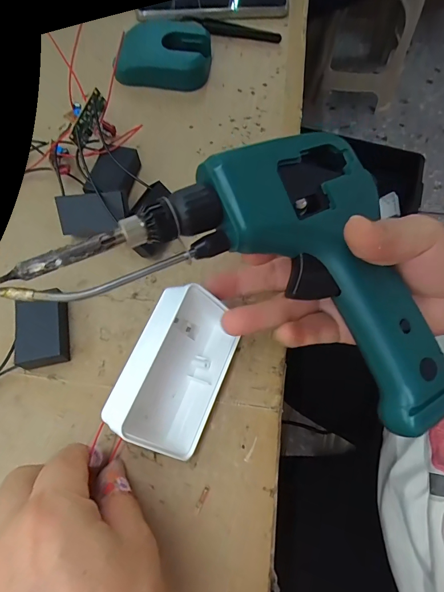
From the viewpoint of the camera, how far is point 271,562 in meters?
0.193

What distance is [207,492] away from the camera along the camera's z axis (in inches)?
8.10

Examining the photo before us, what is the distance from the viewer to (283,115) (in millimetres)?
329

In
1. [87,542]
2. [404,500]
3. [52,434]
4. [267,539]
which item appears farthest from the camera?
[404,500]

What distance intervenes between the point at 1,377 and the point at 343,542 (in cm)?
39.3

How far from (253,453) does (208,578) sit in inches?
2.61

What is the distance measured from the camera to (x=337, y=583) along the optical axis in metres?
0.373

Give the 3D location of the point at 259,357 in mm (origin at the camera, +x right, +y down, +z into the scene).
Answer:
(25, 42, 237)

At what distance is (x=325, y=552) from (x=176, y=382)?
31.9cm

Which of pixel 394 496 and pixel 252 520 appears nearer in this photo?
pixel 252 520

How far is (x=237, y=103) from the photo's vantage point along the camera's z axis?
0.330 m

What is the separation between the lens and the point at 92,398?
22.8 centimetres

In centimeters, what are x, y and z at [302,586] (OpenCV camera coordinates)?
(8.7, 31.3, 37.9)

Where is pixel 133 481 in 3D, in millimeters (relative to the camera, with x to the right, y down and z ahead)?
(-52, 110, 208)

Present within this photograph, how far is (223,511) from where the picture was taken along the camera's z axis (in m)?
0.201

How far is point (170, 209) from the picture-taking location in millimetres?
156

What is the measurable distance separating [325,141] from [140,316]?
0.161 metres

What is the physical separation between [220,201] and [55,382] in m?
0.165

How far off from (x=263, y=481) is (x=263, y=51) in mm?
391

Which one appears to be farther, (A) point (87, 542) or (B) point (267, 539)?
(B) point (267, 539)

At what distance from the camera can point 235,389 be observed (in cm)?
22.9

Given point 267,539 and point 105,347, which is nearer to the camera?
point 267,539

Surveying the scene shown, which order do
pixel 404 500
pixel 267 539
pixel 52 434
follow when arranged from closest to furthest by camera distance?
pixel 267 539 → pixel 52 434 → pixel 404 500
